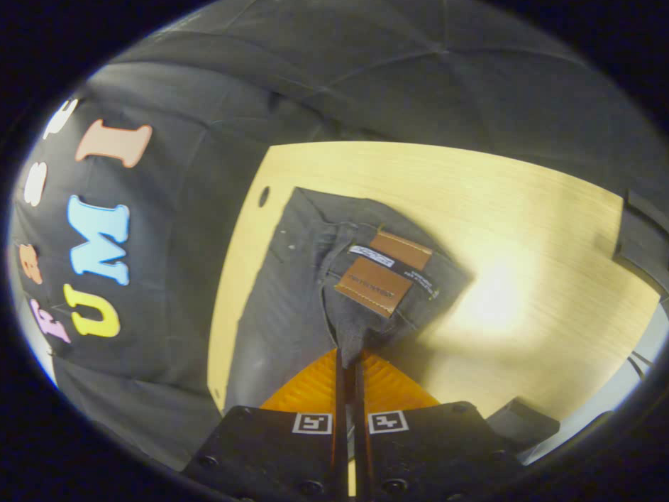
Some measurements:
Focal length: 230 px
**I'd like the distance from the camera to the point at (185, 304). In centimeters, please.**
Close to 81.7 centimeters.

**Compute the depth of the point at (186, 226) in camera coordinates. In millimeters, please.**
700 millimeters.

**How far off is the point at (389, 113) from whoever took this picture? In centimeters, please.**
About 53.2 centimeters from the camera.

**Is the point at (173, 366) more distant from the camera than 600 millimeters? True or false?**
true

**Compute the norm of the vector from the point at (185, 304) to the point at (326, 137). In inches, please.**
37.1 inches or so.

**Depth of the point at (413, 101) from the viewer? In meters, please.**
Maybe 0.432 meters.

